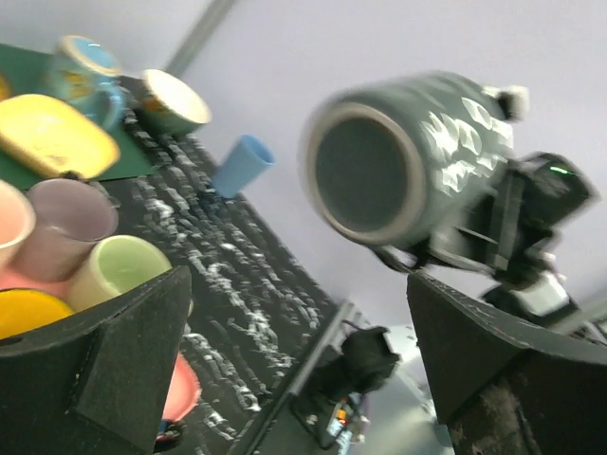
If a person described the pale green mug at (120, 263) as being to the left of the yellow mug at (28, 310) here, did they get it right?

No

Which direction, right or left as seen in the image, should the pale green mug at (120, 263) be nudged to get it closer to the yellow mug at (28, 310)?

Left

